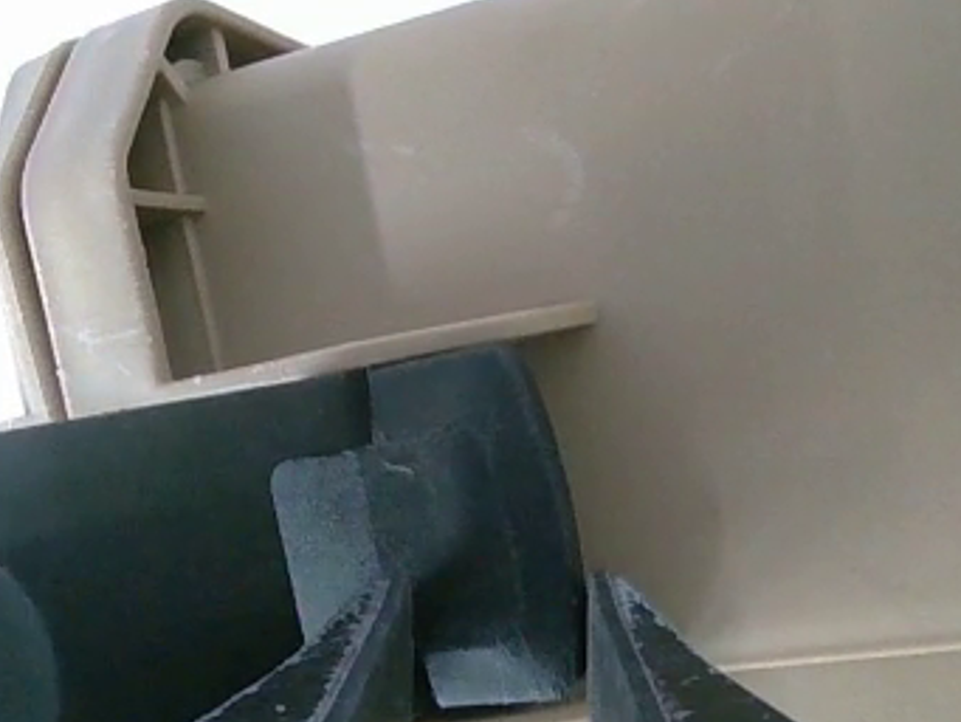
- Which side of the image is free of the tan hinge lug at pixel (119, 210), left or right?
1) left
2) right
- 2
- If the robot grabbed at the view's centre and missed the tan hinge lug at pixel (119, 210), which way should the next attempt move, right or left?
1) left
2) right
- 1
